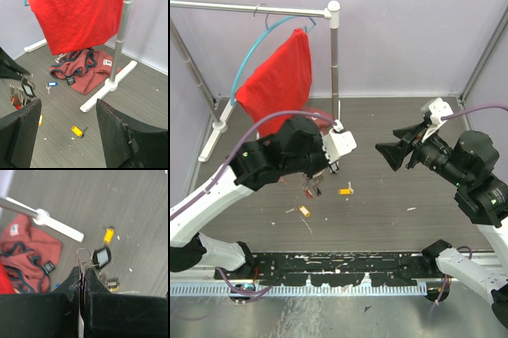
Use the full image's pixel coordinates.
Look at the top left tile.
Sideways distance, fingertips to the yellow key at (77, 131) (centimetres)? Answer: Right: 3.0cm
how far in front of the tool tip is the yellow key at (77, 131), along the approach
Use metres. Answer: 0.121m
